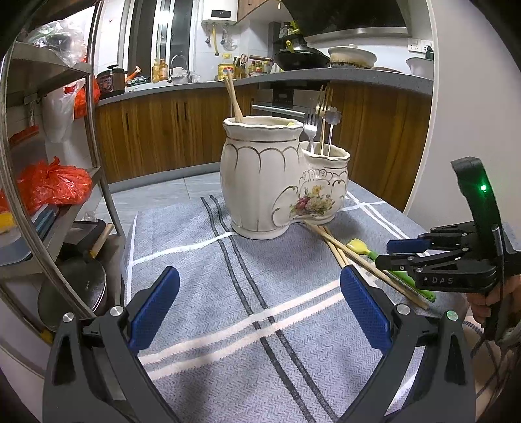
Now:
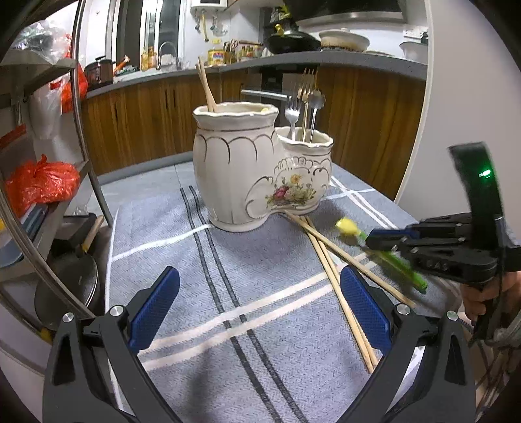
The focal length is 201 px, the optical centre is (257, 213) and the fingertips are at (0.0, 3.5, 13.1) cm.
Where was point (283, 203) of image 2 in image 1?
[304, 213]
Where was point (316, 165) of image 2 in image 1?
[335, 177]
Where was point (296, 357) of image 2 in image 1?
[323, 354]
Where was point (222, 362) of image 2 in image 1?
[253, 362]
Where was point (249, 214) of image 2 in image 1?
[274, 222]
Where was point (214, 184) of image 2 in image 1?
[242, 192]
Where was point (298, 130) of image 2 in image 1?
[316, 145]
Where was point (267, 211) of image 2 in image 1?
[289, 220]
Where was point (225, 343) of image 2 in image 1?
[255, 343]
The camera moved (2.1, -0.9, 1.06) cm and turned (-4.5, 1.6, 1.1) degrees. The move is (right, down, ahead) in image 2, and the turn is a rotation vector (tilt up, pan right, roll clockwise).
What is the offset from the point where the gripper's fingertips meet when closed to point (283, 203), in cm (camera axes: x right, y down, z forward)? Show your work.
Match in image 1: (304, 213)
Lens distortion: small
Corrected for the turn = (304, 213) rotated by (4.5, -1.6, -1.1) degrees = (298, 196)
Shift in x = 298 - 283 = 15 px
Pixels from centre = 298 - 257 = 41 px
Depth = (focal length * move right - pixels from centre * move ahead) / shift = (201 * 2.1 - 41 * 1.06) / 15 = (422.1 - 43.46) / 15 = 378.64 / 15 = 25.2 cm
Right of the camera = (x - centre x) * depth / focal length = (283 - 257) * 25.2 / 201 = 3.3 cm
Down from the camera = (y - centre y) * depth / focal length = (203 - 213) * 25.2 / 201 = -1.3 cm
Offset = (right, down, depth) - fingertips = (3.3, -1.3, 25.2) - (0.0, 3.5, 13.1) = (3.3, -4.8, 12.1) cm
Between the fingers? no
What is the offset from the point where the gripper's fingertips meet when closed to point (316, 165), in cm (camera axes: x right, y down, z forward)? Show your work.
Match in image 1: (335, 177)
Lens distortion: too large to triangulate
Estimated depth ≈ 21.5 cm
Right of the camera ≈ 6.6 cm
Down from the camera ≈ -5.4 cm
Offset = (right, down, depth) - fingertips = (6.6, -5.4, 21.5) - (0.0, 3.5, 13.1) = (6.6, -8.9, 8.4) cm
Between the fingers? no
